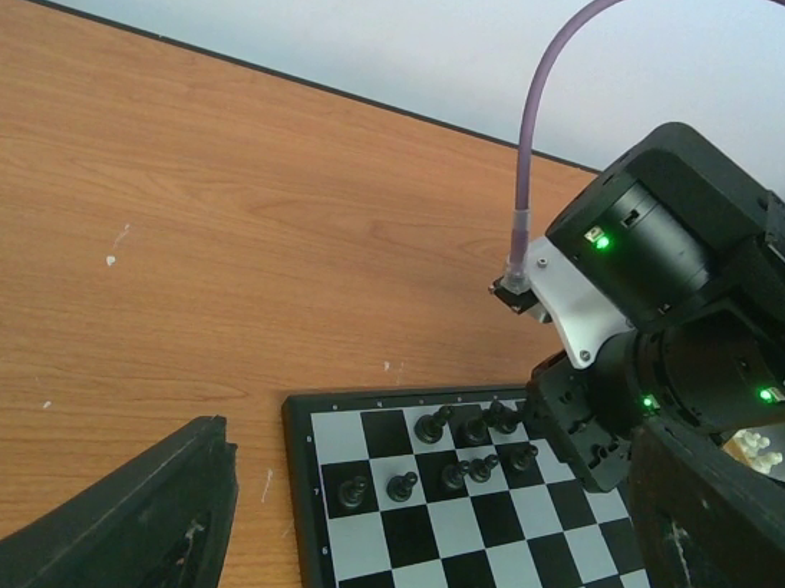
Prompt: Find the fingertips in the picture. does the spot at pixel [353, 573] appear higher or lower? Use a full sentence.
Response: The spot at pixel [353, 573] is lower in the picture.

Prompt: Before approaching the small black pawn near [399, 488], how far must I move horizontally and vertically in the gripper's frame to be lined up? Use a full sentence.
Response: The in-plane displacement from the gripper axis to the small black pawn near [399, 488] amounts to 0.019 m left and 0.199 m down.

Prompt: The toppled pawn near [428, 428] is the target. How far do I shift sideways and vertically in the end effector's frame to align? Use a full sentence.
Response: The in-plane displacement from the gripper axis to the toppled pawn near [428, 428] amounts to 0.002 m left and 0.192 m down.

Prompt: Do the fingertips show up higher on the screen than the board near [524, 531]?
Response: Yes.

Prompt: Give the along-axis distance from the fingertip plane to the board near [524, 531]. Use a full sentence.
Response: In the gripper's forward direction, the gap from the tips to the board near [524, 531] measures 0.180 m.

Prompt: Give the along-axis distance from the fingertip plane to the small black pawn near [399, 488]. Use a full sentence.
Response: In the gripper's forward direction, the gap from the tips to the small black pawn near [399, 488] measures 0.173 m.

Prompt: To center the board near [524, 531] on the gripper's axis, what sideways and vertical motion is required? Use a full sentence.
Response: To center the board near [524, 531] on the tool axis, the gripper moves 0.060 m right and 0.244 m down.

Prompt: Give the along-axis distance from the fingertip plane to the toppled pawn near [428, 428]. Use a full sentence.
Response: In the gripper's forward direction, the gap from the tips to the toppled pawn near [428, 428] measures 0.217 m.

